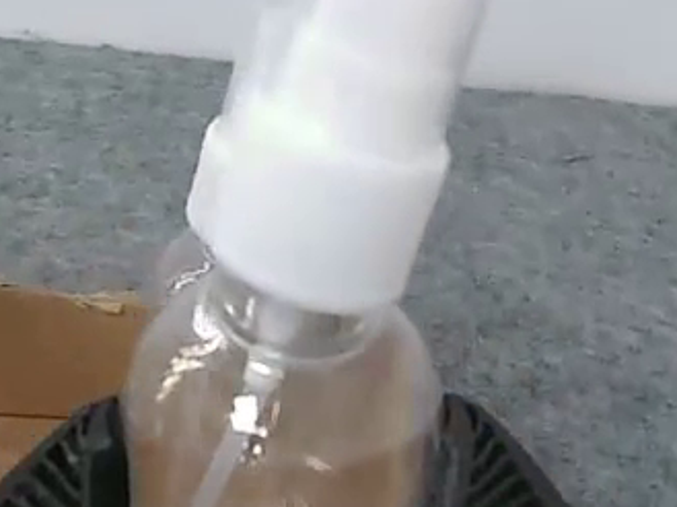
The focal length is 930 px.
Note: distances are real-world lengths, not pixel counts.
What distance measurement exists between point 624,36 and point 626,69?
16 millimetres

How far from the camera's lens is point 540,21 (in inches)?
13.72

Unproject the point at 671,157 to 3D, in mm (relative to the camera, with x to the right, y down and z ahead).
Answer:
(127, -37, 357)

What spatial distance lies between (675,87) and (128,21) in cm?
21.7

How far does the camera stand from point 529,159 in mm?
351

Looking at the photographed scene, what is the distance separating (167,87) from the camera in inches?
14.44

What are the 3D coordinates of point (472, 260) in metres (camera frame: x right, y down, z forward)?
(0.046, 0.002, 0.319)

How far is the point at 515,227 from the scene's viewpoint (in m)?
0.33

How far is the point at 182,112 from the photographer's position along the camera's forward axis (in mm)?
359

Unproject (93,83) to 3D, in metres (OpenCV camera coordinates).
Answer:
(-0.097, -0.067, 0.364)

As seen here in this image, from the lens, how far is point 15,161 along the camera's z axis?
33.8 cm

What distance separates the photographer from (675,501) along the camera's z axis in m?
0.26

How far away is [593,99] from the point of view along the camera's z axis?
37.6 centimetres

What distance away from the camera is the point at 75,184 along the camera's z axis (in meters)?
0.33
